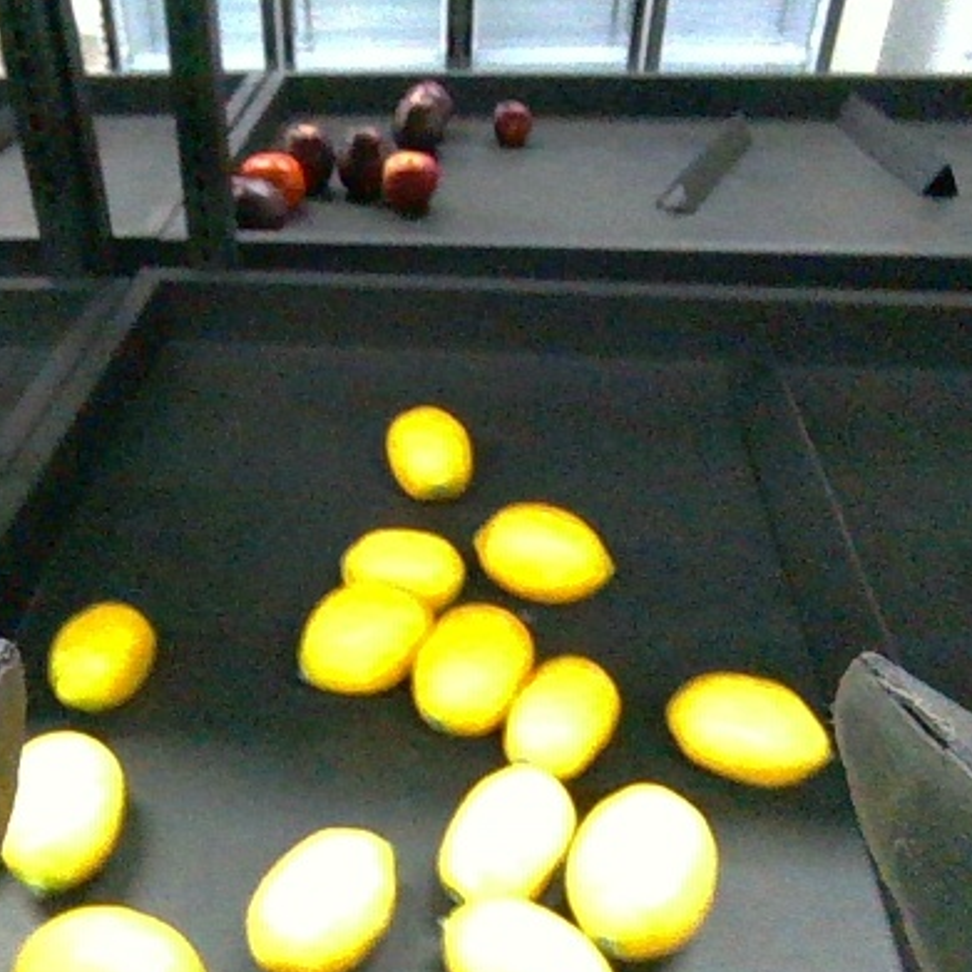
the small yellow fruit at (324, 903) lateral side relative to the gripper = Left
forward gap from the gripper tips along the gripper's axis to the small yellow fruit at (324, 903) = 8.6 inches
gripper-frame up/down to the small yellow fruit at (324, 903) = Down by 13.3 inches
